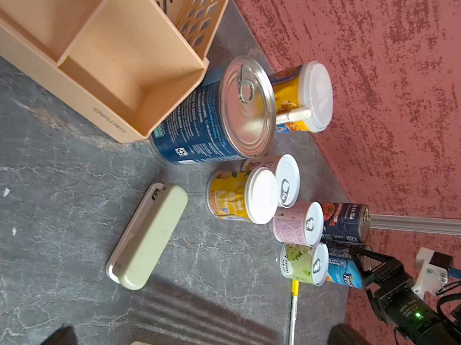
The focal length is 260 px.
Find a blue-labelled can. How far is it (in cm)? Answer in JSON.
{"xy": [219, 126], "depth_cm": 21.9}
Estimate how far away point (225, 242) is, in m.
0.39
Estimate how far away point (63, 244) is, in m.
0.23
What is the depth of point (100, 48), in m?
0.24
